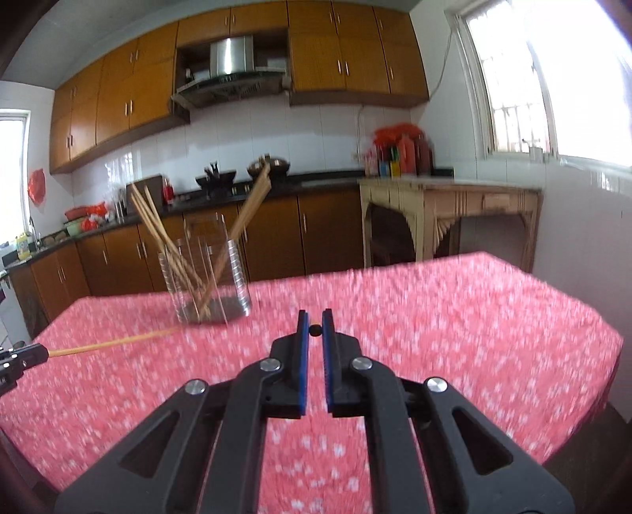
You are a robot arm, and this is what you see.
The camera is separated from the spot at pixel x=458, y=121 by 4.4 ft.
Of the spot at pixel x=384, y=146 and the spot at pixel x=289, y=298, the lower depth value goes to the spot at pixel x=289, y=298.
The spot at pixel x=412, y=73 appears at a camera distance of 4.8 ft.
